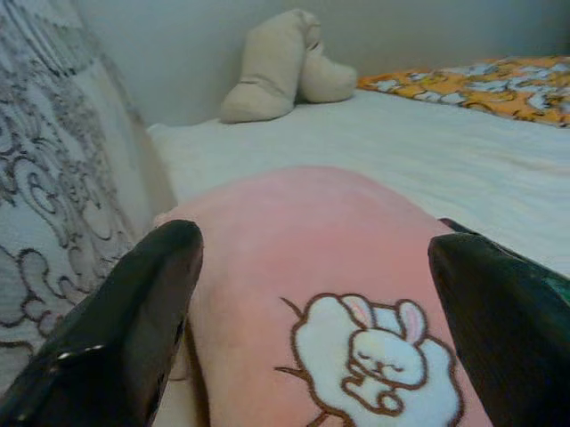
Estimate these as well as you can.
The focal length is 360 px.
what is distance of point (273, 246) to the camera Approx. 24.1 cm.
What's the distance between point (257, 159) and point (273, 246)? Approx. 61.9 cm.
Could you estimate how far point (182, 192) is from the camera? Approx. 73.9 cm.
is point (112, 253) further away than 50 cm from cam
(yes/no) No.
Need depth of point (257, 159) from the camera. Approx. 84.0 cm.
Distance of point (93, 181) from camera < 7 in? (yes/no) No.
